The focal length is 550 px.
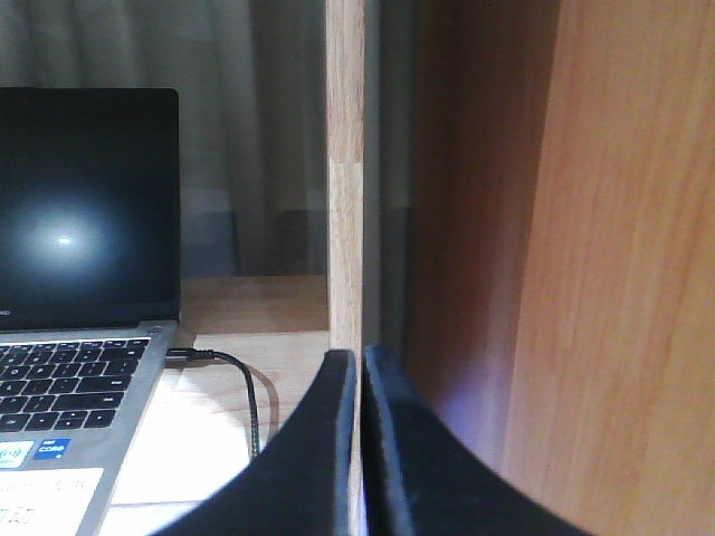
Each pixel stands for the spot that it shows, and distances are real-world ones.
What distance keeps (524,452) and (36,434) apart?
1.096 ft

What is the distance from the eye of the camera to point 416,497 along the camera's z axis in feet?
0.21

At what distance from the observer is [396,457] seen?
7.5cm

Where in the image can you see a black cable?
(251,399)

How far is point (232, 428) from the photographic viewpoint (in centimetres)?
38.7

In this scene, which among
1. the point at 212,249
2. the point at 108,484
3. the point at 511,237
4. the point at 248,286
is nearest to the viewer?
the point at 108,484

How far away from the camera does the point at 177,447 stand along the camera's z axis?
0.37m

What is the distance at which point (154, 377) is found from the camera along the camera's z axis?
0.42 m

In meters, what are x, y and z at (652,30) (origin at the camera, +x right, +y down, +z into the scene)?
(0.152, -0.114, 0.285)

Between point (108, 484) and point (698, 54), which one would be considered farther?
point (108, 484)

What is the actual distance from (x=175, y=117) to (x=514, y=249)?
332mm

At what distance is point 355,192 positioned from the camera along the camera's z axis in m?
0.27

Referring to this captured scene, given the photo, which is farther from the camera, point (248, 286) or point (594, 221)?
point (248, 286)

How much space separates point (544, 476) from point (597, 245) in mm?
165

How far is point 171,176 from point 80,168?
78 mm

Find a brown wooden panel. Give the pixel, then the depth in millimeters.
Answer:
(603,268), 338 millimeters

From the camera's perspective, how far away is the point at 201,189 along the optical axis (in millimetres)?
646

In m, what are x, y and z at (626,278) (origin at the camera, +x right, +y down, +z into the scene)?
(0.157, 0.016, 0.325)

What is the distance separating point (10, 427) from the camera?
37.1 cm
